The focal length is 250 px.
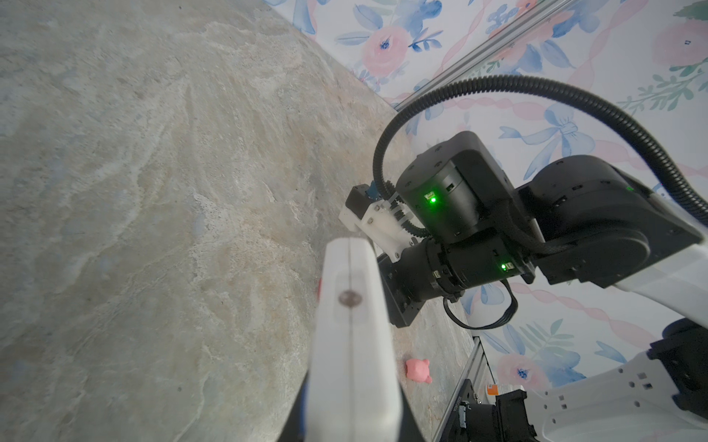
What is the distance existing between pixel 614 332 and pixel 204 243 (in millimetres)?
853

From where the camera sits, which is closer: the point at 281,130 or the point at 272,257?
the point at 272,257

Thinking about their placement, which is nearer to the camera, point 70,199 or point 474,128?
point 70,199

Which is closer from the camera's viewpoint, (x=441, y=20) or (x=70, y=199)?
(x=70, y=199)

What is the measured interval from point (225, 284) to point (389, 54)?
66.2cm

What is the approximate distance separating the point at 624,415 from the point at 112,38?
65.7cm

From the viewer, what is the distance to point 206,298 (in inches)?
8.13

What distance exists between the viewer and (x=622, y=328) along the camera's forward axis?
56.6cm

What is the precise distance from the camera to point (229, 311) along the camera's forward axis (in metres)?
0.22

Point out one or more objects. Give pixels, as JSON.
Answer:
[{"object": "remote", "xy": [352, 344]}]

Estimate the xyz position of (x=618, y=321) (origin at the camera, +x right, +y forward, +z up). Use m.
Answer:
(0.625, 0.569, -0.204)

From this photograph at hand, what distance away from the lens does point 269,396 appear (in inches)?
8.73

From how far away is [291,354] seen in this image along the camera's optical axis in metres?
0.25

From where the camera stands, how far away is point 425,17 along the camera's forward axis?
57.3cm

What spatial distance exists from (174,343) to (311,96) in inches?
15.21

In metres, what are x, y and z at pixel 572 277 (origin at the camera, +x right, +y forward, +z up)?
(0.168, 0.185, -0.036)

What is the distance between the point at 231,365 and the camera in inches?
8.09

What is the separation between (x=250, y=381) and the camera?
21.3 cm
